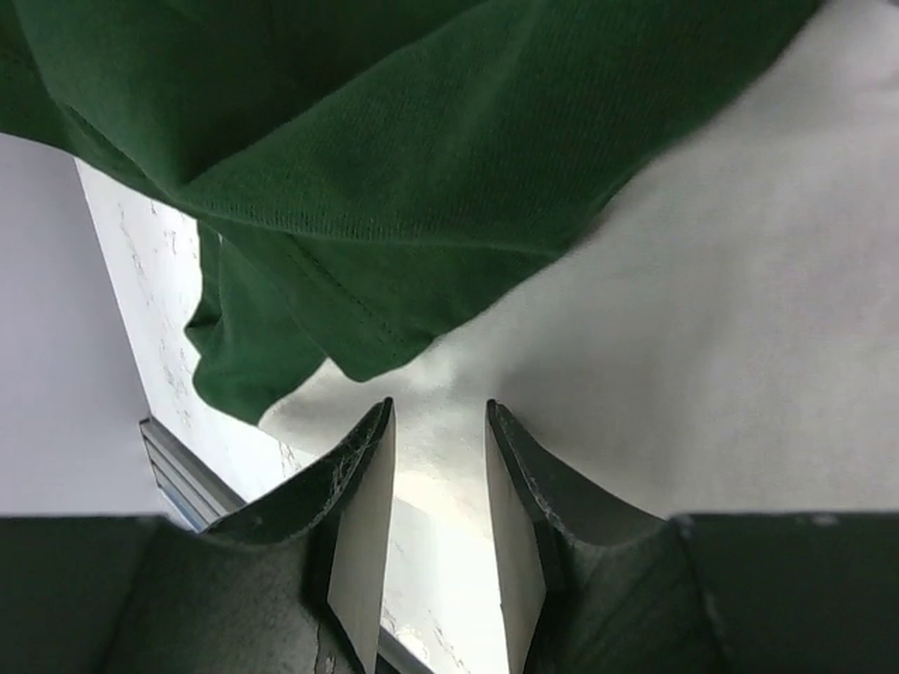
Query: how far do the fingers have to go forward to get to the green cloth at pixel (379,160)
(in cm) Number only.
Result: 0.7
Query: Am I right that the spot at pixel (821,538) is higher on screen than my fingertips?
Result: no
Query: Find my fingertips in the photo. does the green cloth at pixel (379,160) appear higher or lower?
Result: higher
